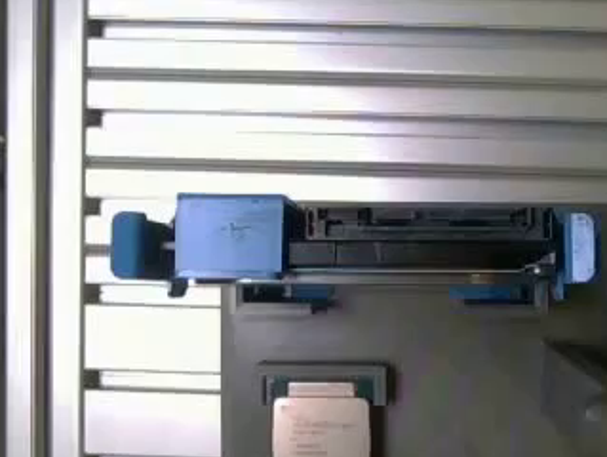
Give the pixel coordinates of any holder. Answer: column 478, row 379
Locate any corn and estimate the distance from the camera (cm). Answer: corn not visible
